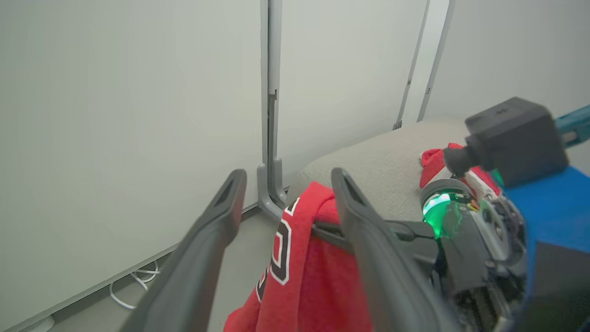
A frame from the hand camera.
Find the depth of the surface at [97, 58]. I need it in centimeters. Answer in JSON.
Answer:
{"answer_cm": 42.1}
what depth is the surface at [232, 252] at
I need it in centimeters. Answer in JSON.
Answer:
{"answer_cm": 77.1}
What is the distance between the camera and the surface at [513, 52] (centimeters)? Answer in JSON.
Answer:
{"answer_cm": 99.8}
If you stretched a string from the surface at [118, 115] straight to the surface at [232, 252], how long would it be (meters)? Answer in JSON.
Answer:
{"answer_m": 0.539}
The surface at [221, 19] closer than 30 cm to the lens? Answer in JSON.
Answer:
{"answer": false}
